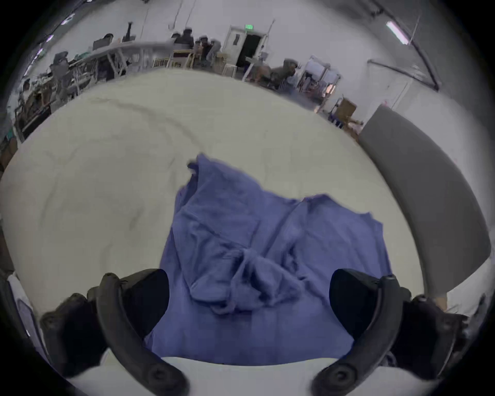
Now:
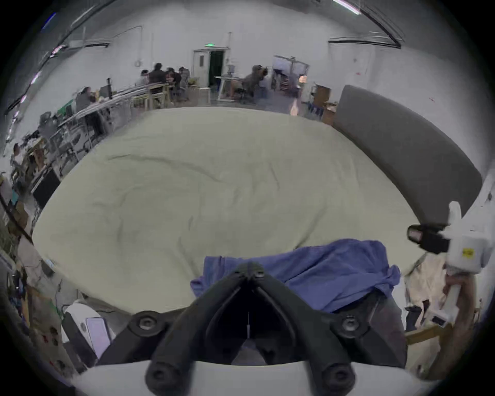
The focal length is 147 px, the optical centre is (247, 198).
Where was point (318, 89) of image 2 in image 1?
[344, 103]
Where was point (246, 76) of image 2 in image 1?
[276, 67]
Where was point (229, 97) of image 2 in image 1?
[253, 81]
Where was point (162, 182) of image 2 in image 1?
[126, 139]
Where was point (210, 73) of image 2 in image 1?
[241, 54]
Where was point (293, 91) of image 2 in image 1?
[317, 97]
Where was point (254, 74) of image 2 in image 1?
[284, 67]
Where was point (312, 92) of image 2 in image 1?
[337, 103]
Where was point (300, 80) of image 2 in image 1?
[327, 89]
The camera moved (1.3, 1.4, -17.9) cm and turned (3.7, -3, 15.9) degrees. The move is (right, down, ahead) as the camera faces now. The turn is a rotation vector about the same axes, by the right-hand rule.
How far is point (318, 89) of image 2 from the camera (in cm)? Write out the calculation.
Match in image 1: (344, 103)
Lens distortion: too large to triangulate
Depth by eye ≈ 395.5 cm
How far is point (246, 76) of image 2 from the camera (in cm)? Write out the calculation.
Match in image 1: (276, 67)
Lens distortion: too large to triangulate
Depth by eye ≈ 327.0 cm
